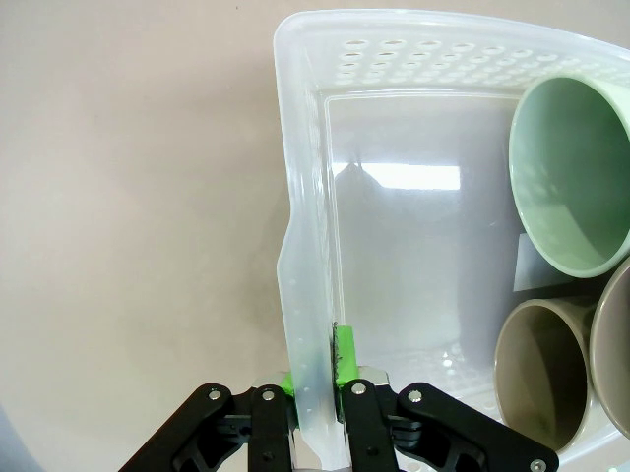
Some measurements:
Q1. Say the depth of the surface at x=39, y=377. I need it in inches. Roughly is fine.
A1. Roughly 9 in.

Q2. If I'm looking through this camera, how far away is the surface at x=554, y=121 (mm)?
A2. 146 mm, roughly.

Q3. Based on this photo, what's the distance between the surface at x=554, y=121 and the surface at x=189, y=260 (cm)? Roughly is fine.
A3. They're about 21 cm apart.

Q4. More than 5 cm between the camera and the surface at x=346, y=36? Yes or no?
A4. Yes.

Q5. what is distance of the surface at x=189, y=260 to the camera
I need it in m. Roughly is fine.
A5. Maybe 0.20 m.

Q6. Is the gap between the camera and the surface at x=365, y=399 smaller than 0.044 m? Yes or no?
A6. No.

